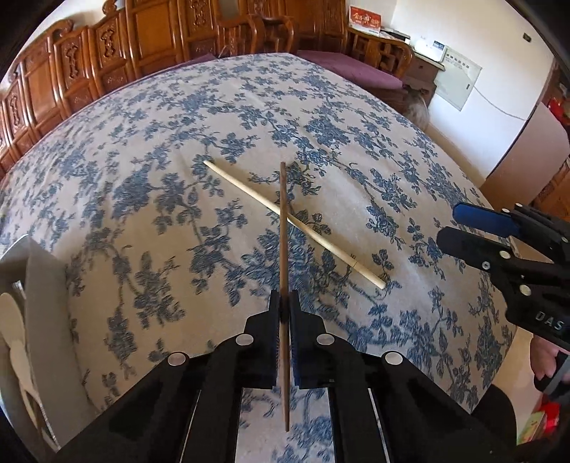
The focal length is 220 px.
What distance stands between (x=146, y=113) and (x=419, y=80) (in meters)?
1.565

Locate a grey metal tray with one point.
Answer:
[43,285]

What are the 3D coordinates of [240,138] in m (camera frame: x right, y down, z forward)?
(-0.050, -0.117, 0.223)

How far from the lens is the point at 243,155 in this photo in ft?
0.681

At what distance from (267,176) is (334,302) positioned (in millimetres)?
123

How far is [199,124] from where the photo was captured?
0.775 ft

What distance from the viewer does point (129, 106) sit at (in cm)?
27.9

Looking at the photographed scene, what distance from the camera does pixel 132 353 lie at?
110 millimetres

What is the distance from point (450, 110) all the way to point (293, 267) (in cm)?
176.4

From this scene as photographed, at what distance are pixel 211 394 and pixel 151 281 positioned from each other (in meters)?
0.117

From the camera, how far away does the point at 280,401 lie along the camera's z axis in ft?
0.354

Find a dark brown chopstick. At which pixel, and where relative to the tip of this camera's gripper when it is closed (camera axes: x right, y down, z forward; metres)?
[283,228], offset (-0.001, -0.045, 0.030)

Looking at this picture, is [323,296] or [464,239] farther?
[323,296]

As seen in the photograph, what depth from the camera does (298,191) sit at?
0.188m

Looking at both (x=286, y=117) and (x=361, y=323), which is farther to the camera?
(x=286, y=117)

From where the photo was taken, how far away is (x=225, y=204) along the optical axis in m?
0.175

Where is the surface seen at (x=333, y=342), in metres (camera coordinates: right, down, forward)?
(0.019, 0.039, 0.077)

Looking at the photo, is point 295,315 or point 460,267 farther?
point 460,267

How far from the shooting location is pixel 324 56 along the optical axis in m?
0.791
